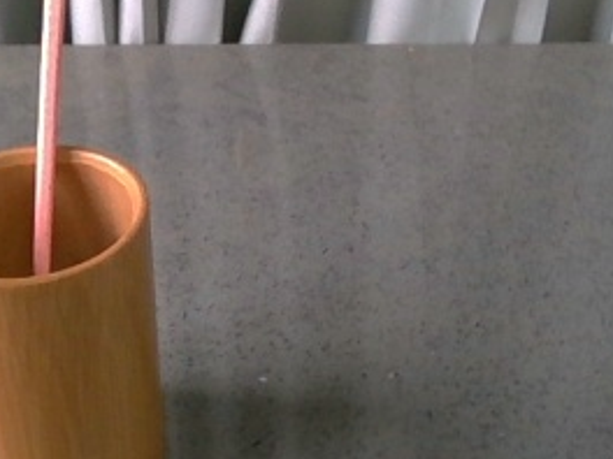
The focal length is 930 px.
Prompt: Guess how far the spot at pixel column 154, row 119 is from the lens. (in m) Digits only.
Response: 0.606

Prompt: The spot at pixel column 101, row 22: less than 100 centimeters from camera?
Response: yes

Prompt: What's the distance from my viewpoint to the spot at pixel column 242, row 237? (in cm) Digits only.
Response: 51.0

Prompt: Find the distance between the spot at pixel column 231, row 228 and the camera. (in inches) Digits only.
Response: 20.4

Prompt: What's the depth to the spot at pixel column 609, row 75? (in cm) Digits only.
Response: 68.4

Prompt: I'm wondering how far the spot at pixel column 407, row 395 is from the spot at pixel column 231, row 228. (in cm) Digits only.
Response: 14.7

